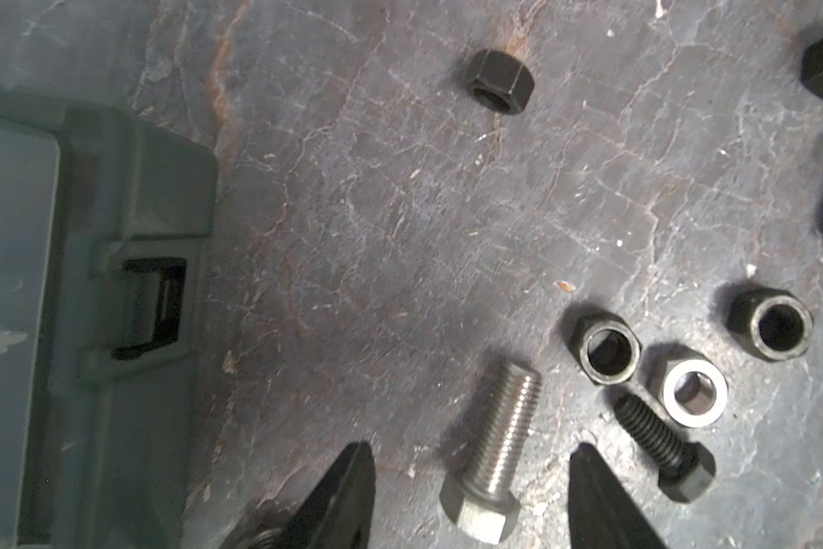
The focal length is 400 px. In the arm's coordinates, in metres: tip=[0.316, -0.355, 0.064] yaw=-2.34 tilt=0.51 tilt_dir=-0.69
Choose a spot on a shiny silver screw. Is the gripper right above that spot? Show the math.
Shiny silver screw: pixel (480, 505)
Spot straight below the gripper: (469, 392)
Offset right in the picture ~ 0.004 m
Offset up in the picture ~ -0.026 m
Picture right, in the arm's axes = (cos(yaw), sin(yaw)) = (cos(-2.34), sin(-2.34)) = (-0.696, -0.718)
Picture up, in the arm's axes = (-sin(yaw), cos(yaw)) = (0.718, -0.696)
Move = offset right * picture right + offset up * picture up = 0.004 * (-0.696, -0.718) + (-0.026) * (0.718, -0.696) = (-0.021, 0.015) m
Goal = tip + move = (0.316, -0.355) + (-0.021, 0.015) = (0.295, -0.340) m
Length of the move = sqrt((-0.021)**2 + 0.015**2) = 0.026 m
Lined up (within 0.02 m)? 0.026 >= 0.02, so no
